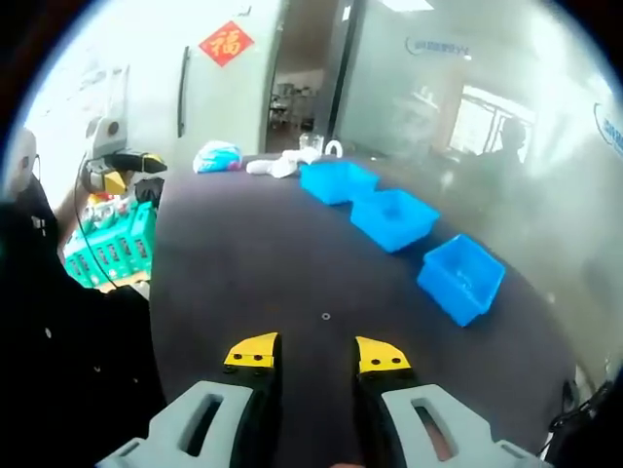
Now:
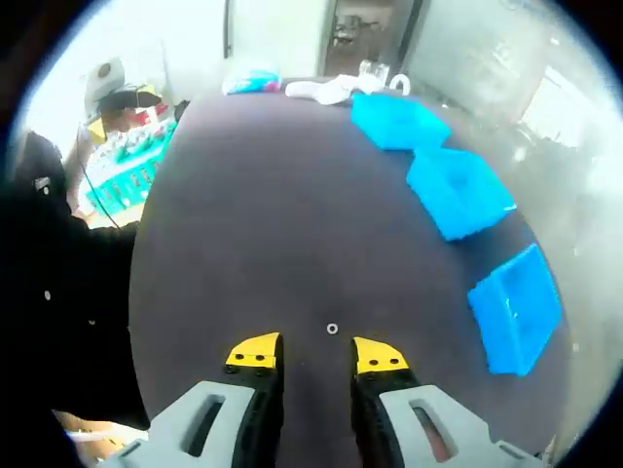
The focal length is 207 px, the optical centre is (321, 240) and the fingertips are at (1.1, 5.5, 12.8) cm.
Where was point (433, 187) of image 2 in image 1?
[371, 220]
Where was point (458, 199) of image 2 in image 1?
[391, 223]
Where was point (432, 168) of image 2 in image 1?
[368, 207]
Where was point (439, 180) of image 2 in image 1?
[375, 214]
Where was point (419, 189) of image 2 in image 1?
[361, 225]
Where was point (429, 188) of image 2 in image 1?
[368, 221]
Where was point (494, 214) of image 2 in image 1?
[421, 225]
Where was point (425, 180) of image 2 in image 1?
[365, 217]
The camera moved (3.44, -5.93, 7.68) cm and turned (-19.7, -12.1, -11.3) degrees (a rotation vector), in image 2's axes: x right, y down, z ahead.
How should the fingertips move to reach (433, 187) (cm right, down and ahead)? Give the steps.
In image 1: (371, 220)
Lens distortion: too large to triangulate
Depth by eye ~ 21.8 cm
Right of the camera ~ 13.5 cm
Down from the camera ~ -6.4 cm
From the fingertips = (right, down, depth) - fingertips = (13.5, -6.4, 21.8) - (1.1, 5.5, 12.8) = (12.4, -11.9, 9.0) cm
Between the fingers? no
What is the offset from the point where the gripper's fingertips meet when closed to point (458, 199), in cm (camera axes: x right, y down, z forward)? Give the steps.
In image 1: (391, 223)
Lens distortion: too large to triangulate
Depth by eye ~ 18.8 cm
Right of the camera ~ 14.9 cm
Down from the camera ~ -4.6 cm
From the fingertips = (right, down, depth) - fingertips = (14.9, -4.6, 18.8) - (1.1, 5.5, 12.8) = (13.8, -10.1, 6.0) cm
Between the fingers? no
